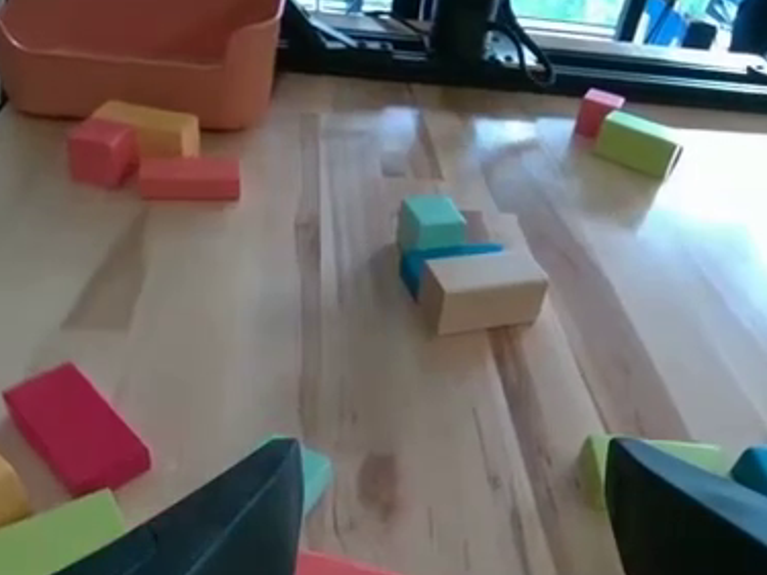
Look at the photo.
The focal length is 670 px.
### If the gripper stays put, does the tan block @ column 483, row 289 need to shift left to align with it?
yep

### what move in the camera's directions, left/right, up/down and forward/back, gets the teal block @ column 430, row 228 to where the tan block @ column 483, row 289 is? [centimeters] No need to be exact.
right: 3, then down: 4, then back: 4

